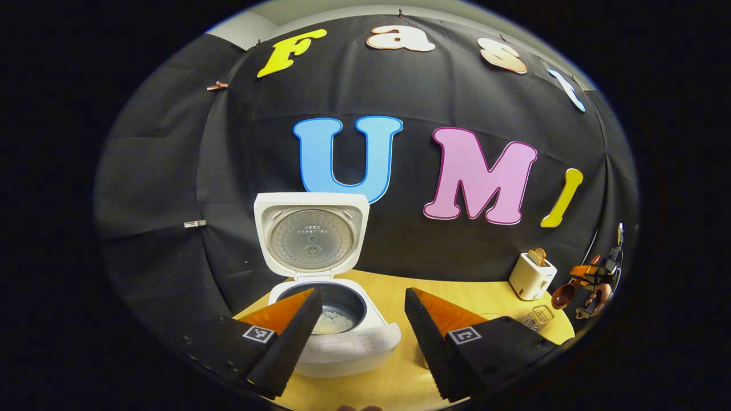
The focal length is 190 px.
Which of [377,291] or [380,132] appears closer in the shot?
[380,132]

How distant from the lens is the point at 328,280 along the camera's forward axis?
44.8 centimetres

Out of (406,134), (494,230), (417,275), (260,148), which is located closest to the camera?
(406,134)

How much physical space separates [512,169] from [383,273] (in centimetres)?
62.0

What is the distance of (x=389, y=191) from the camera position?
523mm

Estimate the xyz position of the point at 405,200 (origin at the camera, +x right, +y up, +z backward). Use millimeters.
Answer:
(120, 37, -524)

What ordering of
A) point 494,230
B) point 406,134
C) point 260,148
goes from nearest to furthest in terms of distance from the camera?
point 406,134, point 494,230, point 260,148

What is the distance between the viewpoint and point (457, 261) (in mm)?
584

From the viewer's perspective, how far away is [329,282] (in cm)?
43.4

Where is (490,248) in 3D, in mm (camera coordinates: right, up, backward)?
(439, -149, -519)

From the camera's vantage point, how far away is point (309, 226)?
14.45 inches

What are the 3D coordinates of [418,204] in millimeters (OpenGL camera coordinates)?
(157, 22, -522)

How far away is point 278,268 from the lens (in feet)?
1.281

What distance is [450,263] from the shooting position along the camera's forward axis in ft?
1.956

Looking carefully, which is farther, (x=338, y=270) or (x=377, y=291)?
(x=377, y=291)

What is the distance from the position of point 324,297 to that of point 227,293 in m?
0.584

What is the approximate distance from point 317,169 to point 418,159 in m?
0.301

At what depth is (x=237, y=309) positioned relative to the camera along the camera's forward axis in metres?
0.614

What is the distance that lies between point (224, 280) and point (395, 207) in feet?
2.748

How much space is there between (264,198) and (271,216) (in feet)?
0.141

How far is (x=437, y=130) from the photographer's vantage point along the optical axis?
421 mm

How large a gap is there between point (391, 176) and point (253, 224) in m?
0.628

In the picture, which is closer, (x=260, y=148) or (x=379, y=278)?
(x=260, y=148)
